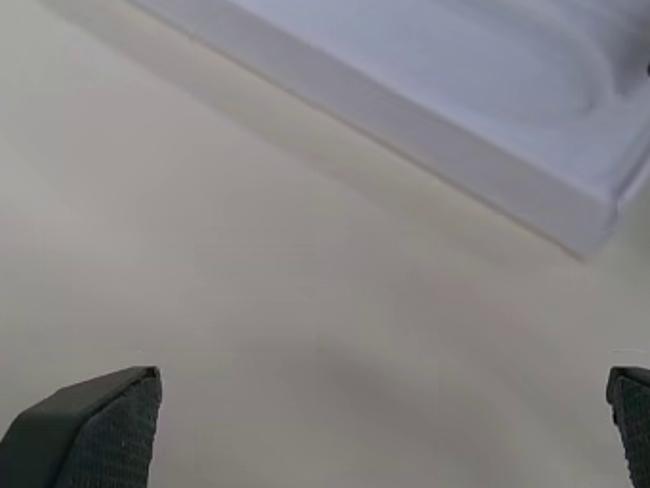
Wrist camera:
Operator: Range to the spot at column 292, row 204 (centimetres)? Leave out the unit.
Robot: 19.0
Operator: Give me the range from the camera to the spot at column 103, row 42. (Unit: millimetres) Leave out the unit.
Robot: 225
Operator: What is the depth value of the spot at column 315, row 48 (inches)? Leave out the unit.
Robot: 8.4
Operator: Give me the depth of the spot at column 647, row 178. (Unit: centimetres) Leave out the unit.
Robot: 19.6
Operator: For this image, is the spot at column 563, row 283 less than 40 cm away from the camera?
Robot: yes
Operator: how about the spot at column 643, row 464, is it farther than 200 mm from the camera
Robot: no
